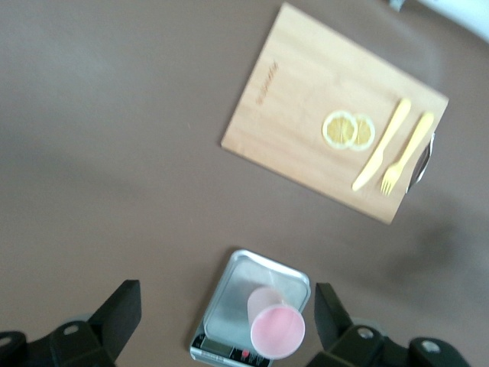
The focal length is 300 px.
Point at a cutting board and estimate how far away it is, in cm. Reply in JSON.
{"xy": [311, 73], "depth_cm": 47.4}
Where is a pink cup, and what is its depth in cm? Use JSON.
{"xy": [277, 324], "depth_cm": 39.4}
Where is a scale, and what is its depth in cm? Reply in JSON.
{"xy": [221, 340], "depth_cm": 48.0}
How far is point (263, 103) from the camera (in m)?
0.470
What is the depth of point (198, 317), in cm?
50.5
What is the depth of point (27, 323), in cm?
46.3
